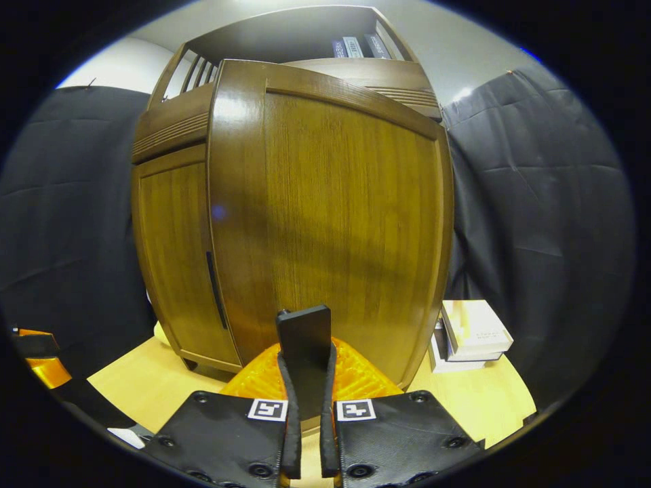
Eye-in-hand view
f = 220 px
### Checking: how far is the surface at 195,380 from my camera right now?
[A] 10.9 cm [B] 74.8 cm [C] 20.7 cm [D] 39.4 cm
D

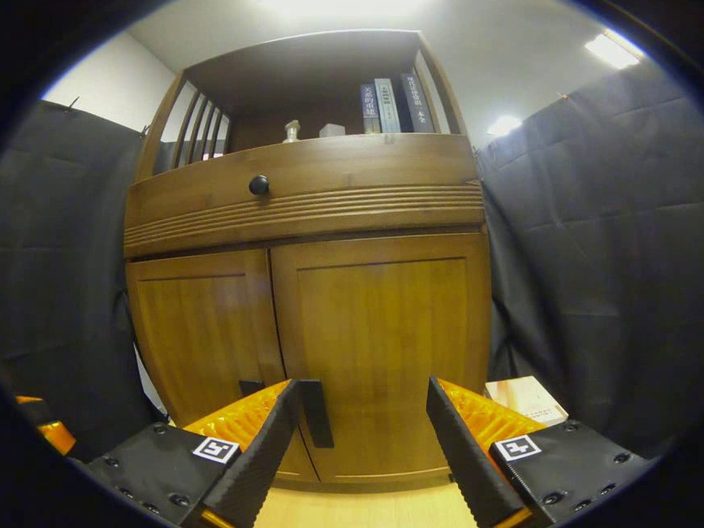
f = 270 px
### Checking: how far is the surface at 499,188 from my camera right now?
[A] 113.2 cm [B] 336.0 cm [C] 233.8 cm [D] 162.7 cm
A

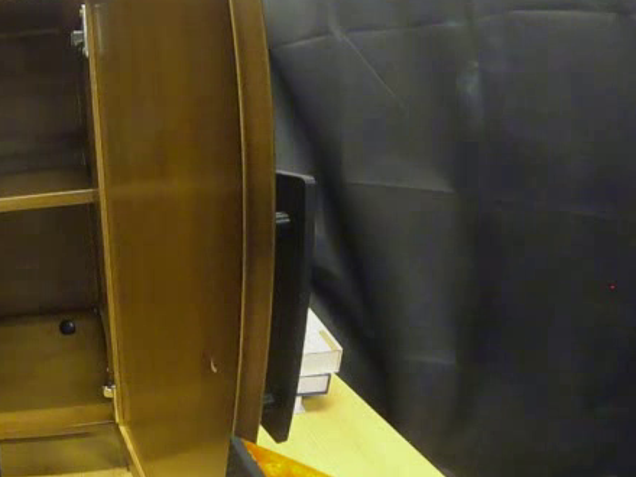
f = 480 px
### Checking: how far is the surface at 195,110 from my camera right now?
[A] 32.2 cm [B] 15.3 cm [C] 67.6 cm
B

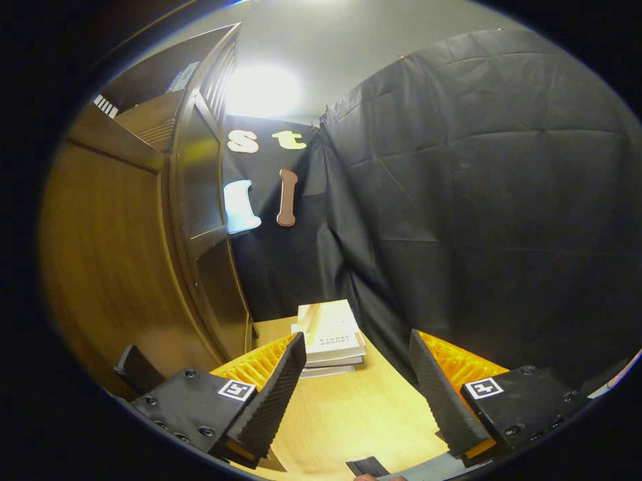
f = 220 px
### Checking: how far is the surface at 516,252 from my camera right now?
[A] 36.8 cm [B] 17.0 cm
A

